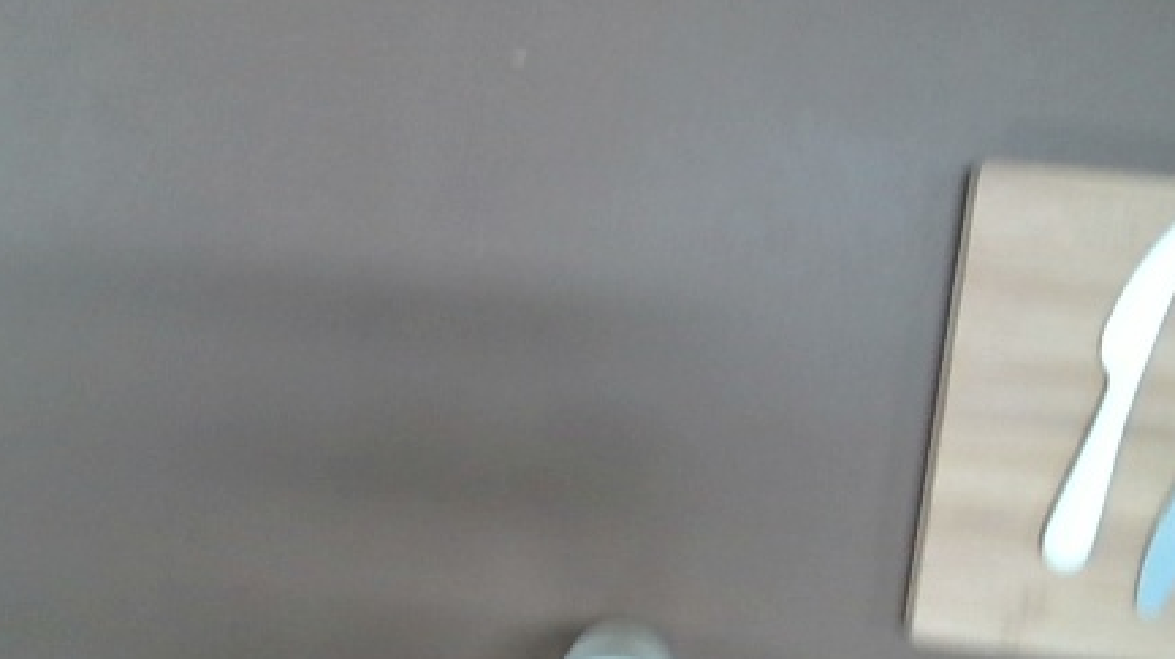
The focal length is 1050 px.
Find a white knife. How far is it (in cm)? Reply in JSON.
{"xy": [1135, 321], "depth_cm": 50.2}
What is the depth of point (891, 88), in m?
0.512
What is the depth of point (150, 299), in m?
0.561
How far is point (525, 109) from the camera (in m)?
0.531
